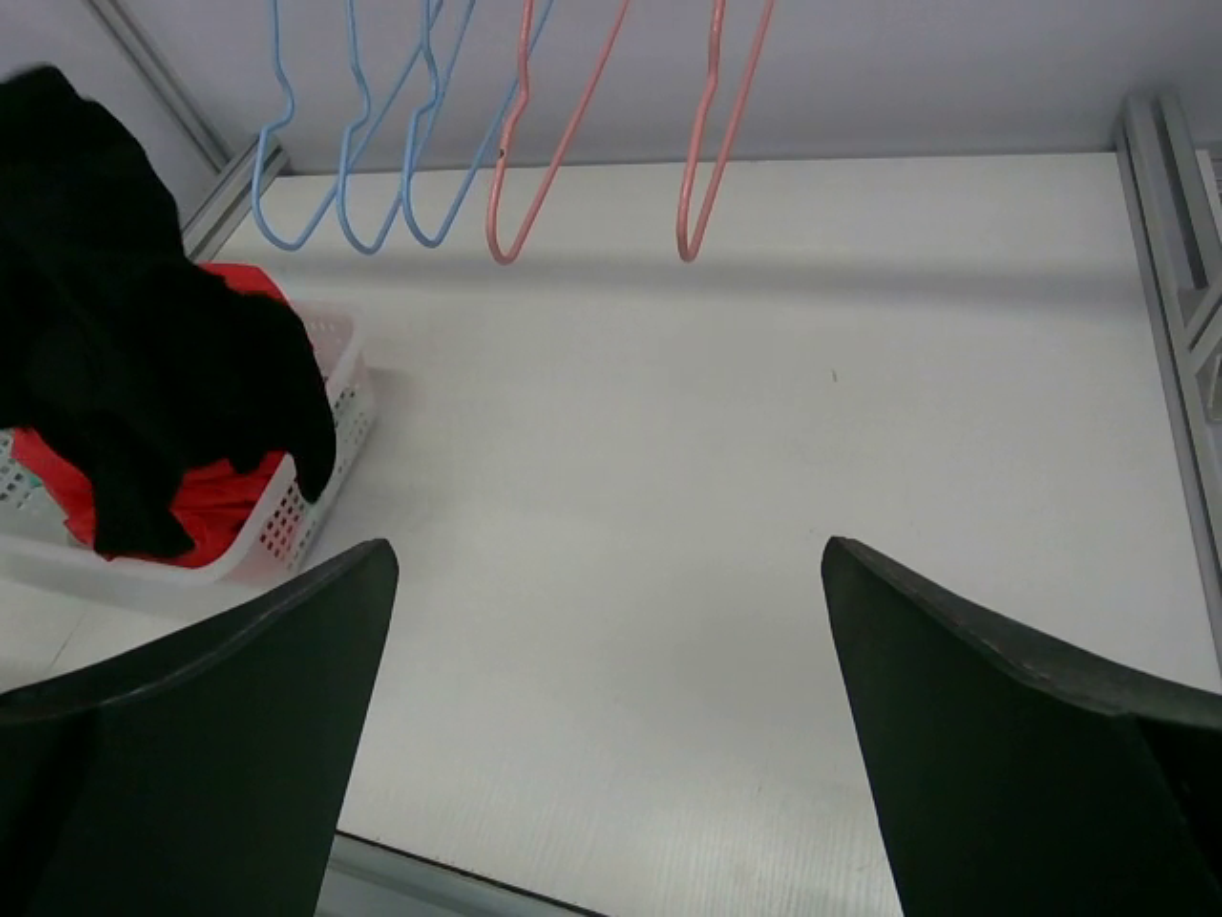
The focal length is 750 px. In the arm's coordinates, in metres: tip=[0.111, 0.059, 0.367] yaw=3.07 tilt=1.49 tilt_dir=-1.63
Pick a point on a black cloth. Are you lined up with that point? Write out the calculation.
Black cloth: at (149, 373)
Spot straight below the gripper: (743, 839)
Gap right in the picture ~ -0.248 m
Gap up in the picture ~ 0.175 m
Picture right, in the arm's axes = (cos(yaw), sin(yaw)) = (cos(3.07), sin(3.07)) = (-0.997, 0.072)
Picture up, in the arm's axes = (-sin(yaw), cos(yaw)) = (-0.072, -0.997)
Move = gap right * picture right + gap up * picture up = -0.248 * (-0.997, 0.072) + 0.175 * (-0.072, -0.997) = (0.235, -0.192) m
Goal = tip + move = (0.111, 0.059) + (0.235, -0.192) = (0.346, -0.133) m
Distance to move = sqrt(0.235**2 + (-0.192)**2) = 0.303 m
Lined up (within 0.02 m)? 0.303 >= 0.02, so no
